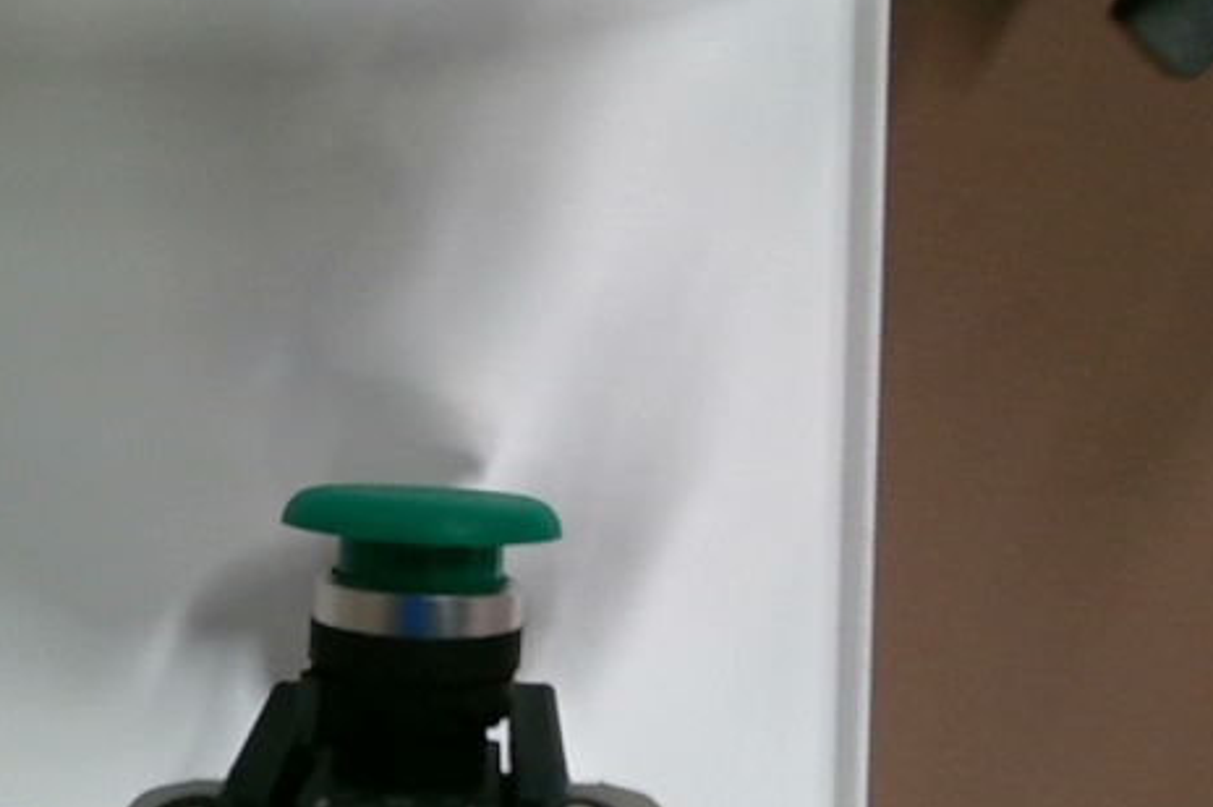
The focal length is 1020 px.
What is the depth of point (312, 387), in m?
0.179
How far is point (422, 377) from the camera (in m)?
0.182
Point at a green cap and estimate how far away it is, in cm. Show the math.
Pixel: (411, 539)
Opposite edges: (419, 590), (423, 486)
Span in pixels = √((423 − 419)² + (590 − 486)²) = 104 px
True span ≈ 1.4 cm
Distance from the camera = focal length × true span ÷ span in pixels = 1020 × 1.4 ÷ 104 = 13.7 cm
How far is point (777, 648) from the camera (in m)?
0.194
